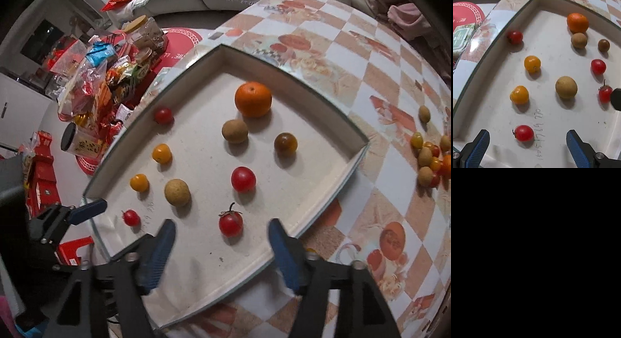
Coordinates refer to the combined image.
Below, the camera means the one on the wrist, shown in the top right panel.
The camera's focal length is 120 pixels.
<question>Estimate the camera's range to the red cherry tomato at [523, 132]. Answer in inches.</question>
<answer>4.9</answer>
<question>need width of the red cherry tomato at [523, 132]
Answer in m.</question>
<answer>0.022</answer>
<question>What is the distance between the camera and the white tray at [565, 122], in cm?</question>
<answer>14.3</answer>
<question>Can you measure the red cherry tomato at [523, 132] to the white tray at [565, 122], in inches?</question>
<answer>2.2</answer>
